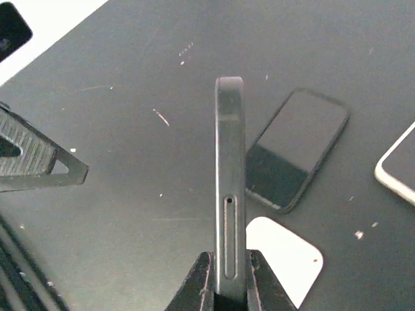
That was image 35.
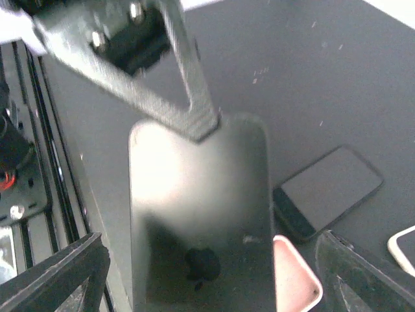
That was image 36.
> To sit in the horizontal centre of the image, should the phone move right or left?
left
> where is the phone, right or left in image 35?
right
